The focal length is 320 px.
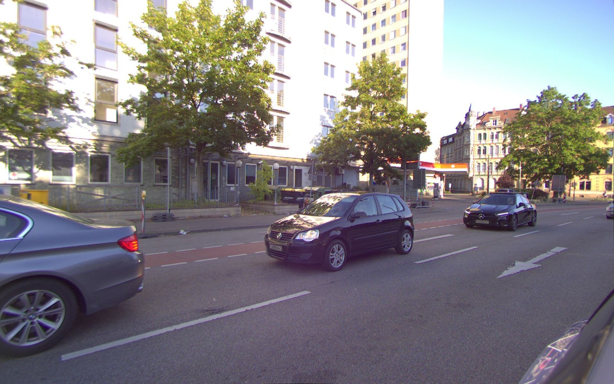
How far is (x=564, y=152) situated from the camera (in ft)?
151

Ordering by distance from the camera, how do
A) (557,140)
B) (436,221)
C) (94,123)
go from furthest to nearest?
(557,140) > (94,123) > (436,221)

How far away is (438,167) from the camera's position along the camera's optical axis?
40.9 m

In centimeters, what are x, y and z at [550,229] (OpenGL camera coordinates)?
(927, -150, -1187)

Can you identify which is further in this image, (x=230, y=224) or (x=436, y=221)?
(x=436, y=221)

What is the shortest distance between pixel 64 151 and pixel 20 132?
3818 mm

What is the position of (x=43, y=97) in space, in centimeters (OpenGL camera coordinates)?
(-863, 292, -1058)

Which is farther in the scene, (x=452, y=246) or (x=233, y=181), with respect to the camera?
(x=233, y=181)

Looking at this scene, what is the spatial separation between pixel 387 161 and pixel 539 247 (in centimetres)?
1849

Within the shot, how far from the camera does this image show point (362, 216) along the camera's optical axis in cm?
650

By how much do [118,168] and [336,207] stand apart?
1485 cm

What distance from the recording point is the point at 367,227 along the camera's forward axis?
653 centimetres

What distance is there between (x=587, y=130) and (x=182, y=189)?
5207cm

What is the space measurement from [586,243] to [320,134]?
2129cm

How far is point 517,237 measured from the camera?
9.84m

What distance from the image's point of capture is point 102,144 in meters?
17.0

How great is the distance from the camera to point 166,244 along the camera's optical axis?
8682 millimetres

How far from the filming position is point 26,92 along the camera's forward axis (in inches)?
410

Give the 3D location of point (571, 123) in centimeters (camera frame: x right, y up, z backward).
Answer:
(3655, 845, -4317)

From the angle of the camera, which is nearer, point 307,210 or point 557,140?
point 307,210

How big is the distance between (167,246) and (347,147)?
51.4 ft

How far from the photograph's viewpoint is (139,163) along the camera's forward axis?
50.4ft

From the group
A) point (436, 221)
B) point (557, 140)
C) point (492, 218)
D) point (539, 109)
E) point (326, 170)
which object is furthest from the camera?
point (557, 140)
